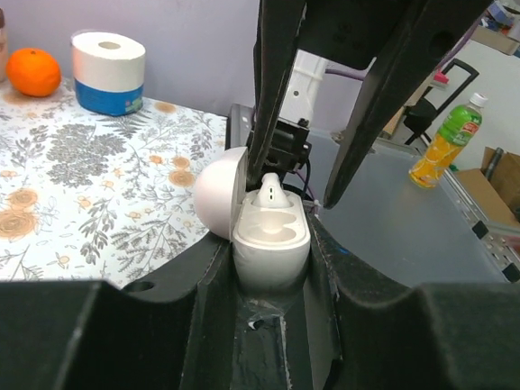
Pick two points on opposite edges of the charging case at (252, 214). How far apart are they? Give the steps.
True span ≈ 4.4 cm
Edges: (219, 159), (296, 284)
Span in pixels = √((296 - 219)² + (284 - 159)²) = 147 px
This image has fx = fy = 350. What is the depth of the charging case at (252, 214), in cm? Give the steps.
Depth = focal length · true span / span in pixels = 350 · 4.4 / 147 = 10.5 cm
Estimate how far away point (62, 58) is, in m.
0.686
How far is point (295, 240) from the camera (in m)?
0.100
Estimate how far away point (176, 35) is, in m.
0.682
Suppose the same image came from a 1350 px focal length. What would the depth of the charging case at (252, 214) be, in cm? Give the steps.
Depth = focal length · true span / span in pixels = 1350 · 4.4 / 147 = 40.4 cm
